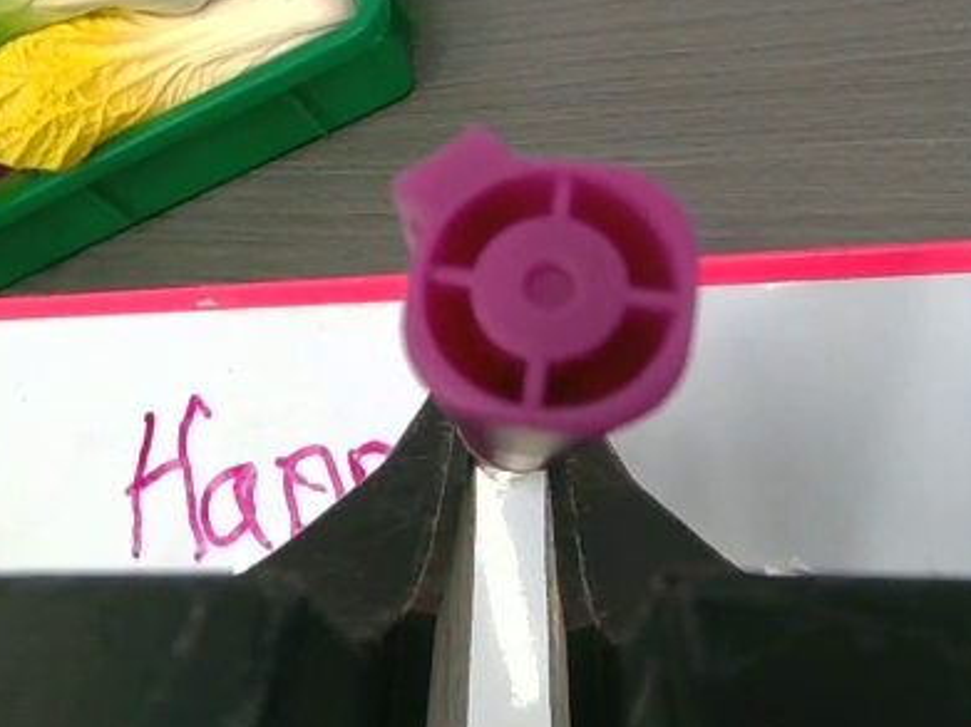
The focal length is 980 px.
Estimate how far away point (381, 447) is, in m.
0.216
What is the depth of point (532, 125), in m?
0.459
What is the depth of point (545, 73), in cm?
47.0
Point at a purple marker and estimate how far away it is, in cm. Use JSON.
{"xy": [552, 303], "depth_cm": 5.4}
